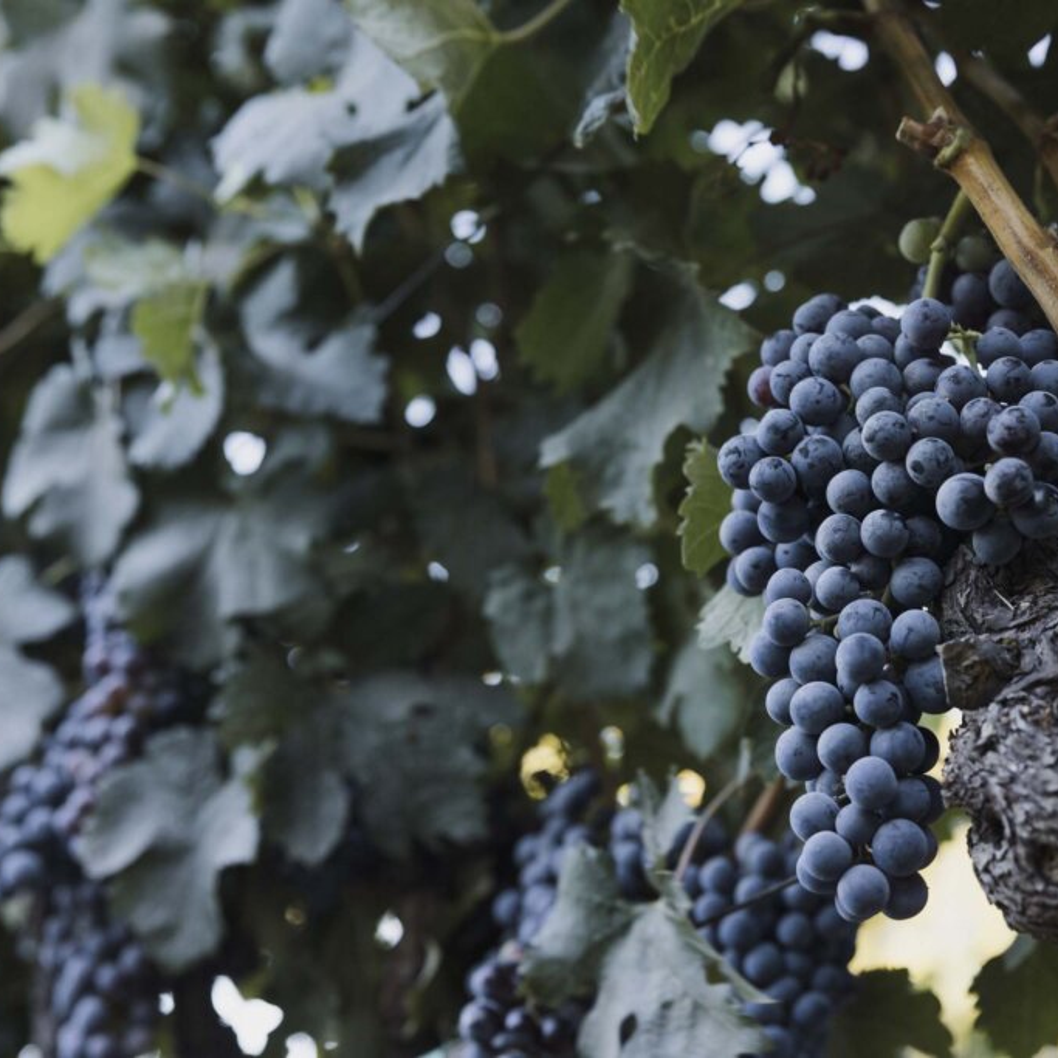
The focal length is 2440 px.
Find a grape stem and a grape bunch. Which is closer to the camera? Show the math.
Grape stem: at (945, 243), depth ≈ 71.5 cm
Grape bunch: at (880, 556), depth ≈ 64.5 cm
Depths: 64.5 < 71.5
Closer: grape bunch
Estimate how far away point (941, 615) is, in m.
0.647
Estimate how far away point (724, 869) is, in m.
0.804
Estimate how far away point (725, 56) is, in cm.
86.9
